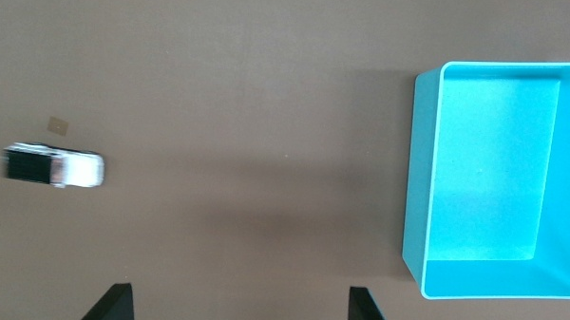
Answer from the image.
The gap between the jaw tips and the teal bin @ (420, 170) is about 43 cm.
